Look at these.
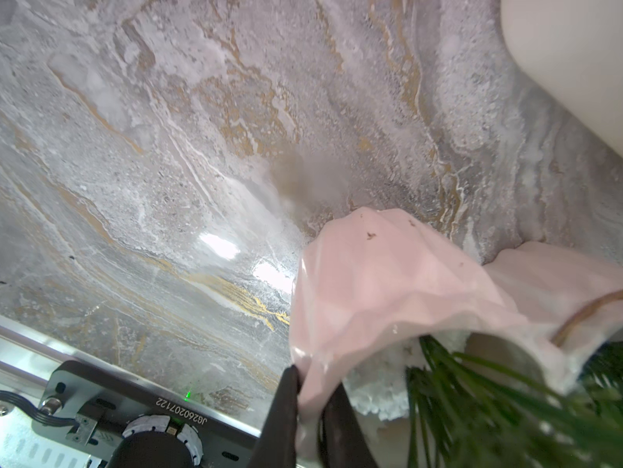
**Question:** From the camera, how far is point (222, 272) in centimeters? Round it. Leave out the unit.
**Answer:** 19

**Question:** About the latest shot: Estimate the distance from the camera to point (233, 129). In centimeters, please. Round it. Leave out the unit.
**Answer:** 17

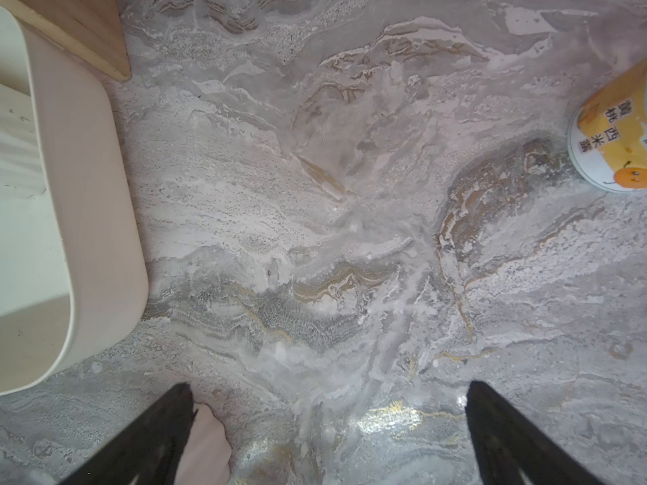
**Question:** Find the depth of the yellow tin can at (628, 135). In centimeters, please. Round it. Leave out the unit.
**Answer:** 16

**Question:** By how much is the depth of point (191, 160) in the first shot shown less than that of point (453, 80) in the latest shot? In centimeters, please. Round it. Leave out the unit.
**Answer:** 5

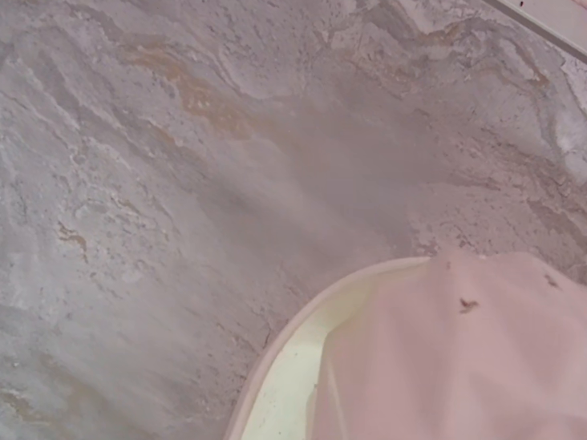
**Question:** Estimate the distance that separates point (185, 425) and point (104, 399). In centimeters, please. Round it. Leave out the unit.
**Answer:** 3

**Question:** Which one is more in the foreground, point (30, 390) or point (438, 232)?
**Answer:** point (30, 390)

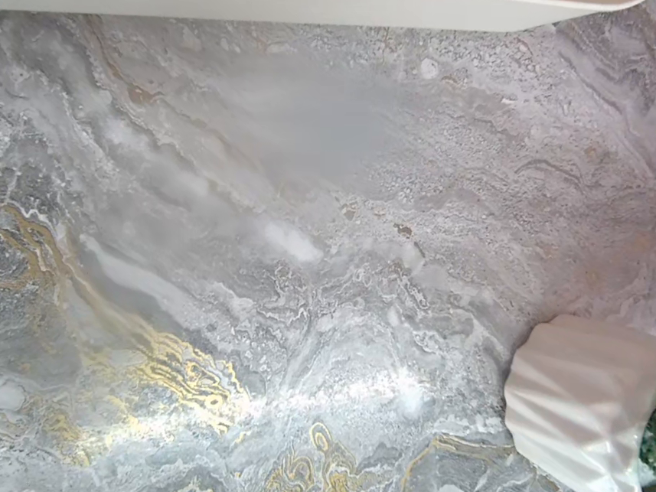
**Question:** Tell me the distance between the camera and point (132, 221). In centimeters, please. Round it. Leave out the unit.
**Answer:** 24

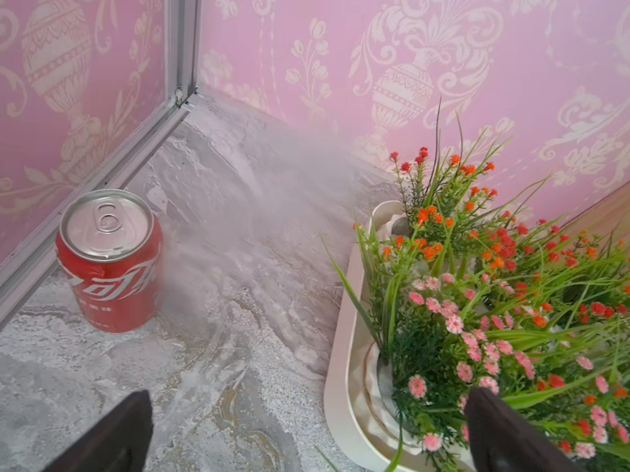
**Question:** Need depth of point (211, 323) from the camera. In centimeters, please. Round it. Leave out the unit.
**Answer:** 32

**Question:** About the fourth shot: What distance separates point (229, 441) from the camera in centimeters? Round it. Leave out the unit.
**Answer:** 27

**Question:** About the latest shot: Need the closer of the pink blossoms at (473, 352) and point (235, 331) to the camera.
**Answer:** pink blossoms at (473, 352)

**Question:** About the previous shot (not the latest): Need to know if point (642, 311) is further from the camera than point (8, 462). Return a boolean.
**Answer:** True

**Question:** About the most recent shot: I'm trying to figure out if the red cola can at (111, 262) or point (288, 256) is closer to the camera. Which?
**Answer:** red cola can at (111, 262)

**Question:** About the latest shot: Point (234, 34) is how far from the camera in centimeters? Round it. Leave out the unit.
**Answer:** 46

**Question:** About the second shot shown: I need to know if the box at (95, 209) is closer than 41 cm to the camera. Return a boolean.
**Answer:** True

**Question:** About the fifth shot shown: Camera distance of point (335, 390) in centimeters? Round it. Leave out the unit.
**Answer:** 27

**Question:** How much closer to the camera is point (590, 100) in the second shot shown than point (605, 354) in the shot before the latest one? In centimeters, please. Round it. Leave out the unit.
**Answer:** 9

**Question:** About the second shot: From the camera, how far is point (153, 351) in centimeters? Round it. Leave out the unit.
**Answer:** 26

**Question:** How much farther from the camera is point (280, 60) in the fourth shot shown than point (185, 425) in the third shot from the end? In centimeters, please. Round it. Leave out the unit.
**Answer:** 6

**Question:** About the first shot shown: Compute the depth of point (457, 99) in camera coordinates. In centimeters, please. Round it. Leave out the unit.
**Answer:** 17

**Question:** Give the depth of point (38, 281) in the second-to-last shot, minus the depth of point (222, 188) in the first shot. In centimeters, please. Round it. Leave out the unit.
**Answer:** 5

